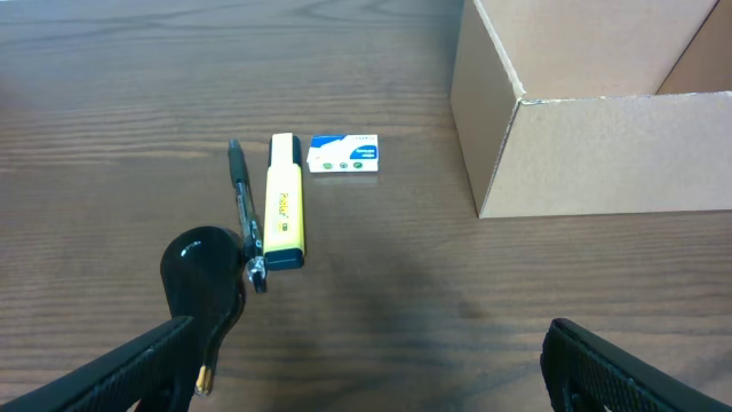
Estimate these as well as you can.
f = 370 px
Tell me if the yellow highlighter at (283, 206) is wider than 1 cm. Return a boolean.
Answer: true
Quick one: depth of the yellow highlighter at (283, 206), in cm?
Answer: 24.9
